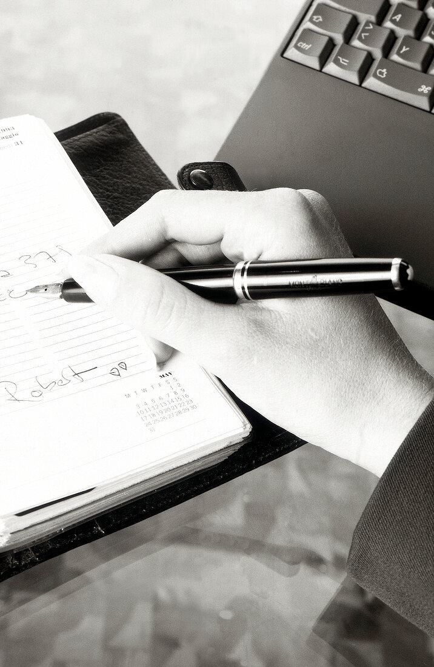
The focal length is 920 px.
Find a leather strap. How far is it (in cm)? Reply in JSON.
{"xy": [209, 177], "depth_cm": 38.9}
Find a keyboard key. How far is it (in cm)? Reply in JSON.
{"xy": [332, 22], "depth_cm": 41.0}
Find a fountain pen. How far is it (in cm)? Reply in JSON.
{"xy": [271, 279], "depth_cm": 31.4}
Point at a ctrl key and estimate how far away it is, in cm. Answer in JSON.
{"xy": [310, 49], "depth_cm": 41.2}
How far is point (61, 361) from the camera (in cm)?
34.2
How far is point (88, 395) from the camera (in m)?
0.337
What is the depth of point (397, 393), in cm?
33.3
